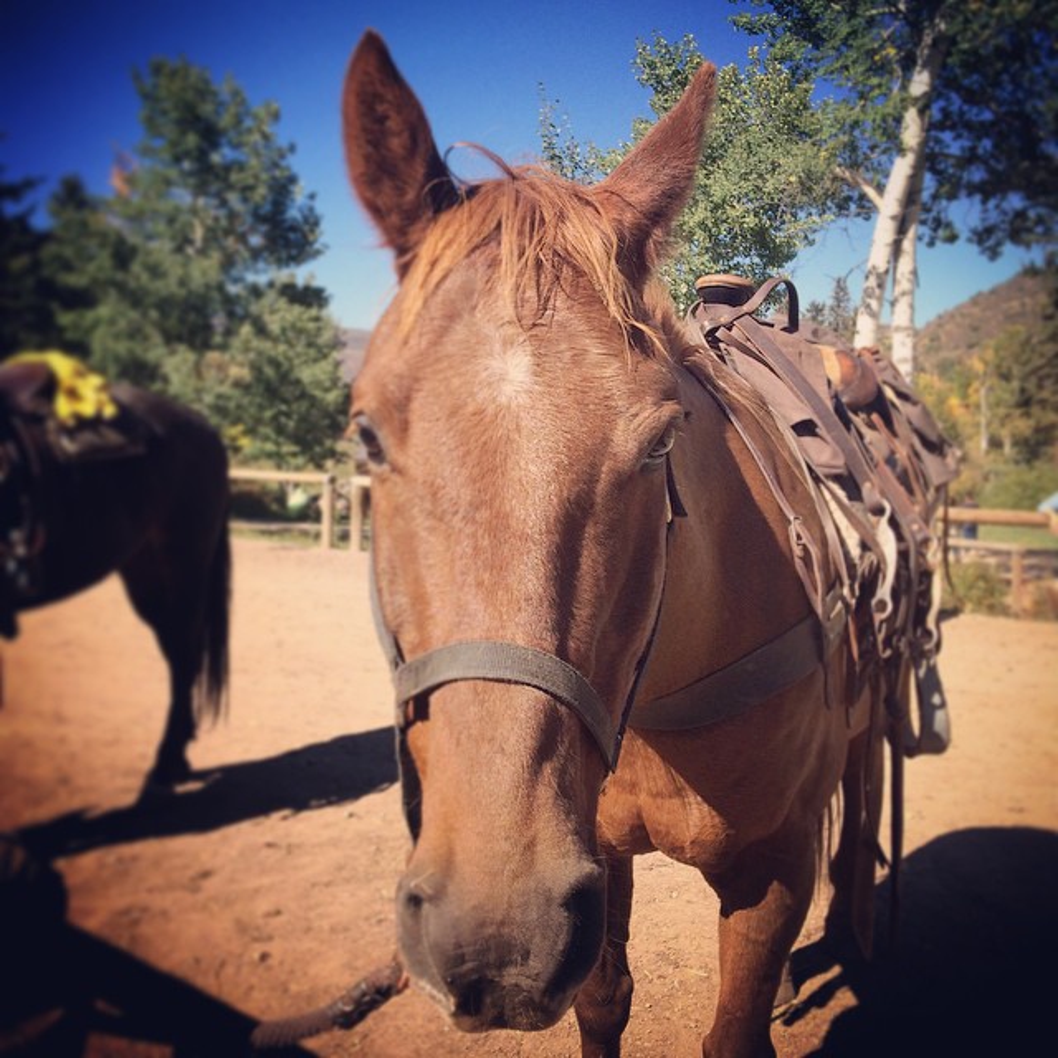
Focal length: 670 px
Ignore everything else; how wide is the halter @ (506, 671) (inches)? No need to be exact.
9 inches
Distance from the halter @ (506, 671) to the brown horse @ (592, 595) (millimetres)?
105 millimetres
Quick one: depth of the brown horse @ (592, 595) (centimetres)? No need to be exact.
58 centimetres
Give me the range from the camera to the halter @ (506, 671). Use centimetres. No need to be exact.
53 centimetres
